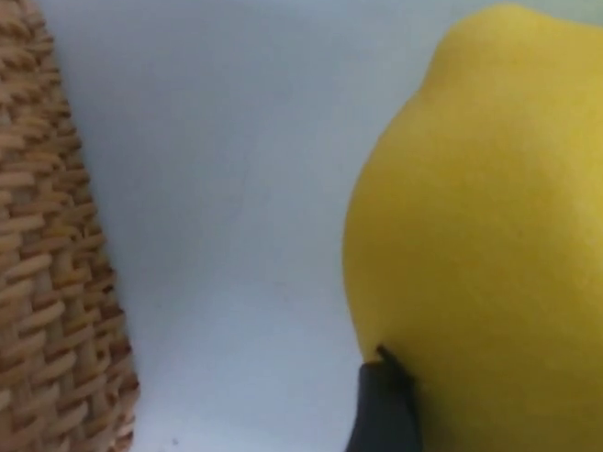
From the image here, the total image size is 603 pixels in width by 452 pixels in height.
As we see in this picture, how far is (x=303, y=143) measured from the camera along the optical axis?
0.15m

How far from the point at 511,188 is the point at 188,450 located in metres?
0.08

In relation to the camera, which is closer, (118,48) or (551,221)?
(551,221)

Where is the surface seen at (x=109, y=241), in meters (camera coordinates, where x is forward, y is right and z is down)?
(0.153, -0.035, 0.003)

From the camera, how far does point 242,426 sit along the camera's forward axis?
0.495ft

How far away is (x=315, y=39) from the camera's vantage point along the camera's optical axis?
0.15 m

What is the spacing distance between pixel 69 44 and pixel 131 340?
5.6cm

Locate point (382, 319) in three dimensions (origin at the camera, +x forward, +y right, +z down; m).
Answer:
(0.121, 0.012, 0.014)

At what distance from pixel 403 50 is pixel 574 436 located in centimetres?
7.7

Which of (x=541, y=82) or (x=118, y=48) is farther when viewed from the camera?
(x=118, y=48)

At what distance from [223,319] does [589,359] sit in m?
0.07

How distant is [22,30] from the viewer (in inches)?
5.65

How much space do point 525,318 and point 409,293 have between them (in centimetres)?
1.7

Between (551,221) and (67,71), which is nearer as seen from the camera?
(551,221)

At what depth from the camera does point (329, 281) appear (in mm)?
152

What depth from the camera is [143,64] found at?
155mm

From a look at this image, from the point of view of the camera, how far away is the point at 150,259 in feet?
0.50

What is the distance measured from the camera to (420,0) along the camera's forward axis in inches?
6.04

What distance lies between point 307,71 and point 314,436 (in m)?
0.07

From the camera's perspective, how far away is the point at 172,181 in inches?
6.04

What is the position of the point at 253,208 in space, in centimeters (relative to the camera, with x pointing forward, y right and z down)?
(15.3, -0.9, -0.3)
